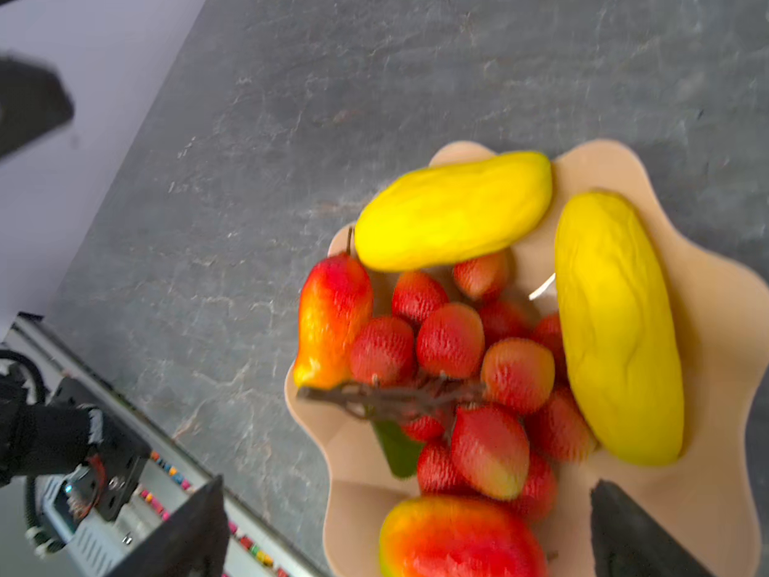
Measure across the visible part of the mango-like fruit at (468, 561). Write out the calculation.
Physical span ≈ 7.5 cm
Edges: (378, 552), (546, 569)
Apparent span = sqrt((546 - 378)^2 + (569 - 552)^2) = 169 px
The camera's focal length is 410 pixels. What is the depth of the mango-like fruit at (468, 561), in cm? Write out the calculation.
Distance from the camera = focal length * physical span / apparent span = 410 * 7.5 / 169 = 18.2 cm
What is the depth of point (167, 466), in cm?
39.3
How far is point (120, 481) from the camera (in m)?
0.40
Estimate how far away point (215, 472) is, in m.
0.36
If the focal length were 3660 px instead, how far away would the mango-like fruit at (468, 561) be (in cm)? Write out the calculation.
Distance from the camera = focal length * physical span / apparent span = 3660 * 7.5 / 169 = 162.4 cm
